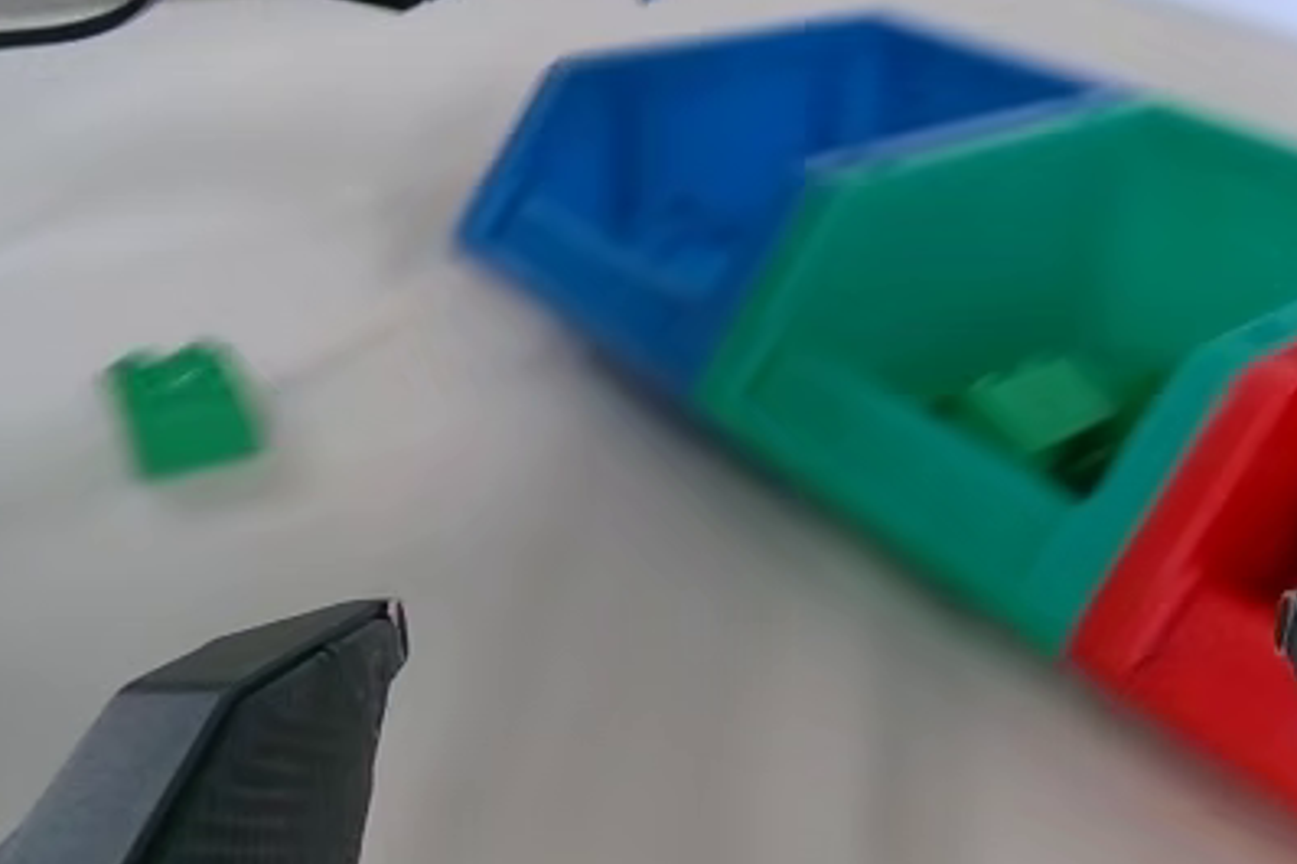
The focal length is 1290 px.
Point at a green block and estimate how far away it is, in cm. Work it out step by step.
Location: (187, 402)
Endpoints: (126, 426), (250, 388)
Span in pixels = sqrt((250 - 126)^2 + (426 - 388)^2) = 130 px
Real span ≈ 3.1 cm
Distance = focal length * real span / span in pixels = 1290 * 3.1 / 130 = 30.8 cm
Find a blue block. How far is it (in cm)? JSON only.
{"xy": [643, 190], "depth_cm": 40.7}
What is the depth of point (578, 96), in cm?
37.8
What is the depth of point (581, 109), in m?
0.380
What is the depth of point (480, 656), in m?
0.273
